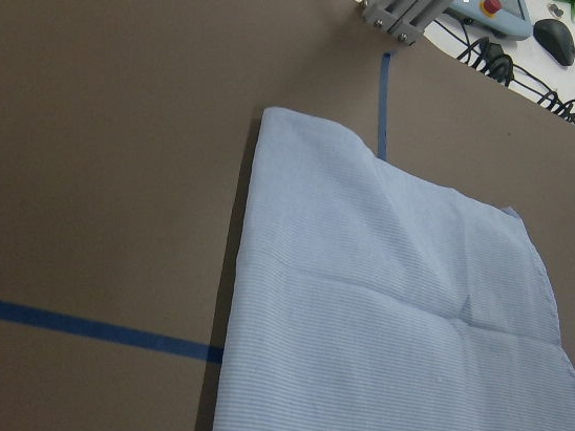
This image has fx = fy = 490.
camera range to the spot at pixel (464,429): 37.2cm
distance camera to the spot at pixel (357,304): 36.7cm
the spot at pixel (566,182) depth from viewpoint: 59.6cm
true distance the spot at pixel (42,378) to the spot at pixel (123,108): 18.6cm
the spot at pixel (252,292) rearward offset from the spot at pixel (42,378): 7.0cm
